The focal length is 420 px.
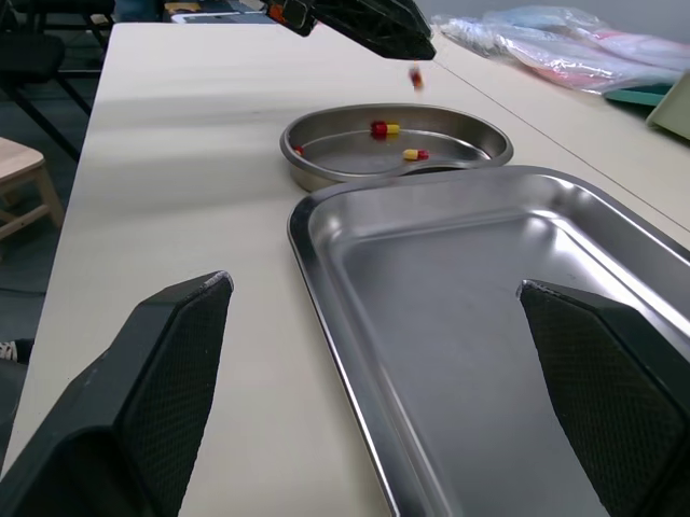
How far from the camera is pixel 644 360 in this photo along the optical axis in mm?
63

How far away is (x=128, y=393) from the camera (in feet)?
0.186

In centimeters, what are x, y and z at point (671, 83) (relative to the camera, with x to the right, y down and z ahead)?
(37.0, -20.3, 47.0)

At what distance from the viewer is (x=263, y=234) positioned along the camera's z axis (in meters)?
0.253

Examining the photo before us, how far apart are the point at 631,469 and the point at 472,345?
0.135 m

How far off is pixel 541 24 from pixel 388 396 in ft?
2.263

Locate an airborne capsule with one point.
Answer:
(416, 75)

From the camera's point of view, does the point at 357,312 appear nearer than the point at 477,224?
Yes

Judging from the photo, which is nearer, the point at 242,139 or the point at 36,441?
the point at 36,441

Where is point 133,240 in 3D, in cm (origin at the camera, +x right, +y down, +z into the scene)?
(-12.4, -1.2, 24.4)

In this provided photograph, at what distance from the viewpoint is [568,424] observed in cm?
8.0

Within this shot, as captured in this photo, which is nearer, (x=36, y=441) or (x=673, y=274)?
(x=36, y=441)

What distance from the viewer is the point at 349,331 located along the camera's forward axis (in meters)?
0.173

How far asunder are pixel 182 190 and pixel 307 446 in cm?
20.0

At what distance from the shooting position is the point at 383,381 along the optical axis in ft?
0.587

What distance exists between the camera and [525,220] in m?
0.279

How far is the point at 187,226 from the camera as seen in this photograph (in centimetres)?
25.6

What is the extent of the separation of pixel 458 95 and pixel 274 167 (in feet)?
0.874
